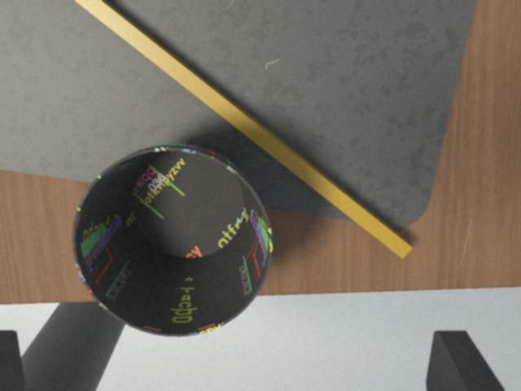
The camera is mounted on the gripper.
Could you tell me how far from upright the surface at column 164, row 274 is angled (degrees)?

14

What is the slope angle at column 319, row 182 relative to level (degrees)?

1

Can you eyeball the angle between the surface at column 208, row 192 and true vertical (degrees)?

90

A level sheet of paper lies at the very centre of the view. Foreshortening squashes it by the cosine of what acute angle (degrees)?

15

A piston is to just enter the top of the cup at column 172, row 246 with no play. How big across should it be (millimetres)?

87

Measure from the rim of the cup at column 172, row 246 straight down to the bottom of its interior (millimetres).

66

